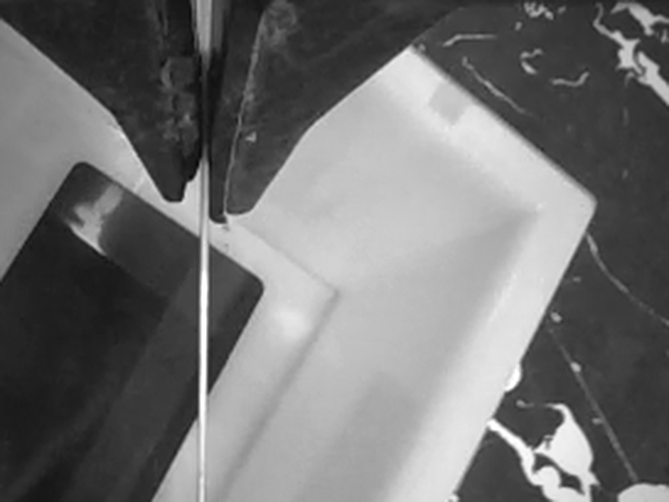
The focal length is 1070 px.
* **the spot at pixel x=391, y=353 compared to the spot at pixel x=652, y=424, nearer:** The spot at pixel x=391, y=353
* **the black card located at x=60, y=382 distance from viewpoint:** 226 mm
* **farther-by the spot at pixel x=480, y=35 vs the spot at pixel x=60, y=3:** 229 mm
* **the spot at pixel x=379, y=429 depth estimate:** 194 mm
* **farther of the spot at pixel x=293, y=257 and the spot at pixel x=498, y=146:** The spot at pixel x=293, y=257
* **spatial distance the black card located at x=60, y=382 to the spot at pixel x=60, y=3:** 159 mm
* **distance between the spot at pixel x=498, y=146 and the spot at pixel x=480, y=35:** 117 mm
